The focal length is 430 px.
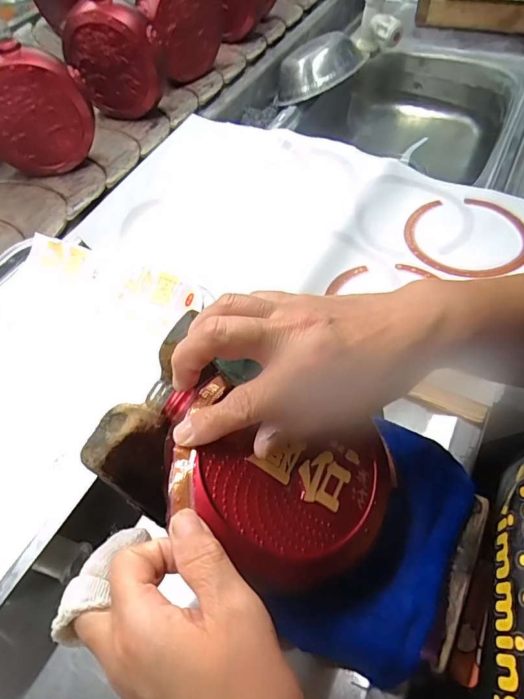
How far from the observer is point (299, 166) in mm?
629

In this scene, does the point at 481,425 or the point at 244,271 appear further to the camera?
the point at 244,271

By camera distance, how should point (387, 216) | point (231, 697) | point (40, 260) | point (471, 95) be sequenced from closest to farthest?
point (231, 697) < point (40, 260) < point (387, 216) < point (471, 95)

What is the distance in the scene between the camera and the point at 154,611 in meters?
0.178

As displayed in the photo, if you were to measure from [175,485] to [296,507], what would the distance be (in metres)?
0.068

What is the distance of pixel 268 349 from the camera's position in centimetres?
22.6

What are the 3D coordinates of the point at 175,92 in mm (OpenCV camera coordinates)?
(-145, -423, 758)

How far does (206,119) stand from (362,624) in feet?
2.178

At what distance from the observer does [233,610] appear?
6.77 inches

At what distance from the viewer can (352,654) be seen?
0.838 ft

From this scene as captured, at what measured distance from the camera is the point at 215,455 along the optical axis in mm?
238

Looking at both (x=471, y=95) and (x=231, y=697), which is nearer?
(x=231, y=697)

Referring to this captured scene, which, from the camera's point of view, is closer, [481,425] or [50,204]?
[481,425]

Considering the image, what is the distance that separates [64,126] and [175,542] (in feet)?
1.866

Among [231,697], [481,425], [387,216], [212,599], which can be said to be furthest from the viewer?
[387,216]

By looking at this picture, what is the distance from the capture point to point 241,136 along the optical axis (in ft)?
2.171

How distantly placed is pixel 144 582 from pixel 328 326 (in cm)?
15.2

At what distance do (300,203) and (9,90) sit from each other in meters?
0.365

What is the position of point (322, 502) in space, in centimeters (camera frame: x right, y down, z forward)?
(3.4, 8.7, 24.1)

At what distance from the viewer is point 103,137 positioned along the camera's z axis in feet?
2.206

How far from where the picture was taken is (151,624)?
173 millimetres

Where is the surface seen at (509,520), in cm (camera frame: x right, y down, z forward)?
(14.7, 10.2, 25.1)

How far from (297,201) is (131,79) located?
30.7 cm
